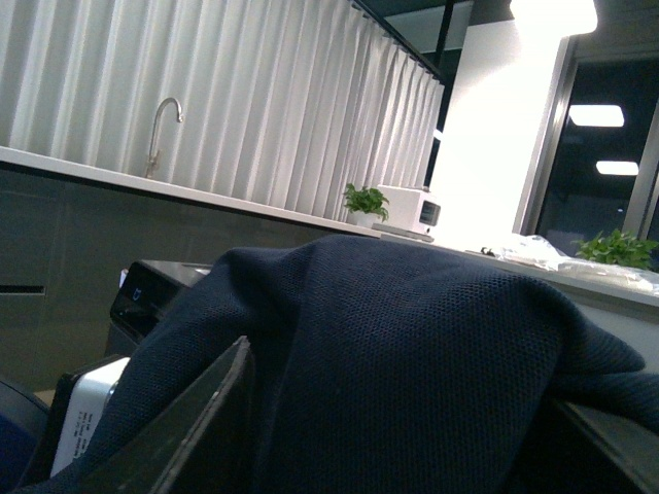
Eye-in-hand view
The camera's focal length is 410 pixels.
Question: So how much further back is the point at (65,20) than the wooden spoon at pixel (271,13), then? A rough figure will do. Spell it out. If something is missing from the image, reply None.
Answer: None

Question: Locate the clothes with one point. If something is missing from the image, reply None.
Answer: (412,300)

Question: depth from camera for the point at (357,427)
A rough figure will do. Spell it out.
Answer: three inches

Question: Which is the closer of the two, the point at (321,247) or the point at (211,374)?
Answer: the point at (211,374)

